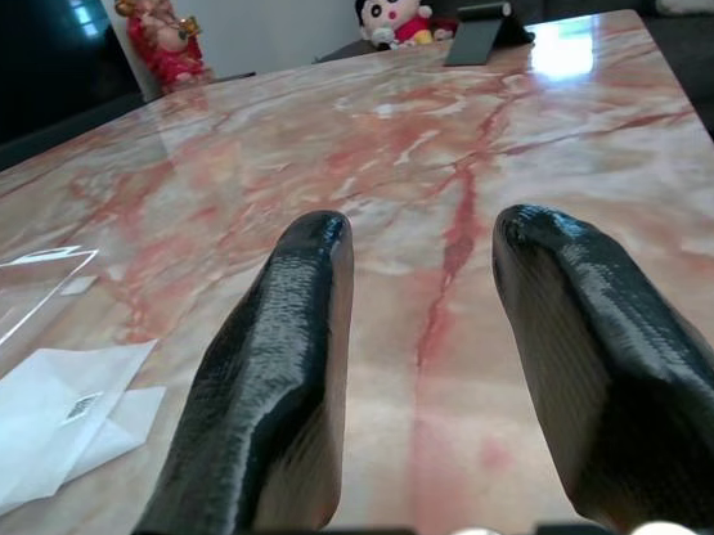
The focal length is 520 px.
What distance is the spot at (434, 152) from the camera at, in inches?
16.2 in
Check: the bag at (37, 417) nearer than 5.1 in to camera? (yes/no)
no
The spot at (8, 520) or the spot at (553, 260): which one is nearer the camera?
the spot at (553, 260)
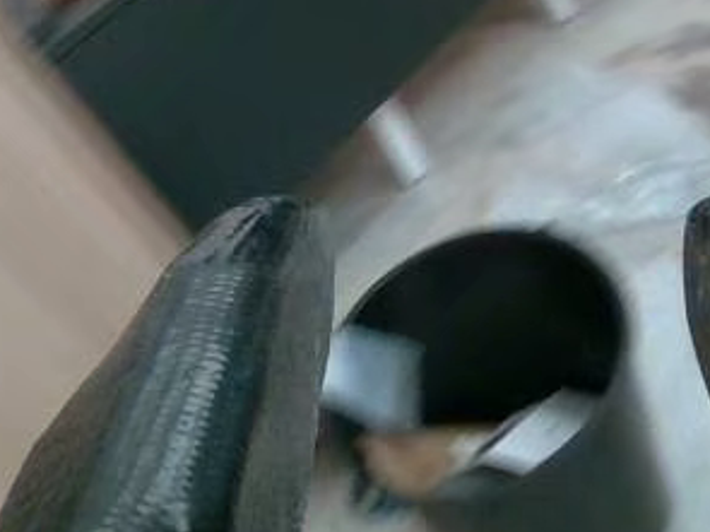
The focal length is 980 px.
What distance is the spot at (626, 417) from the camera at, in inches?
32.0 in
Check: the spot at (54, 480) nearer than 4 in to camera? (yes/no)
yes
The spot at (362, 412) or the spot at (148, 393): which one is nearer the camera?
the spot at (148, 393)
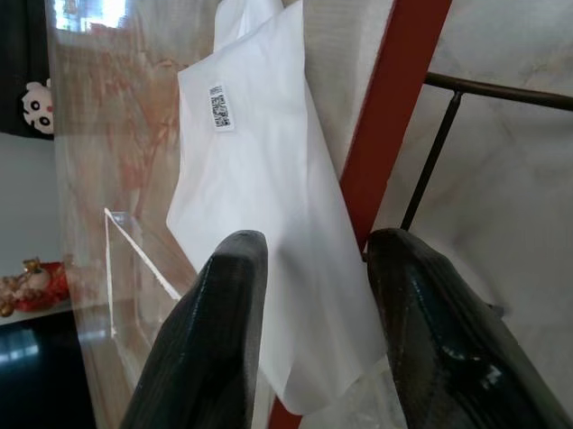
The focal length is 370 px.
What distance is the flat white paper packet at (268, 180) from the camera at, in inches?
4.6 in
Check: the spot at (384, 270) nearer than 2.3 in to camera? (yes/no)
no
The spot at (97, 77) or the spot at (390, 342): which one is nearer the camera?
the spot at (390, 342)
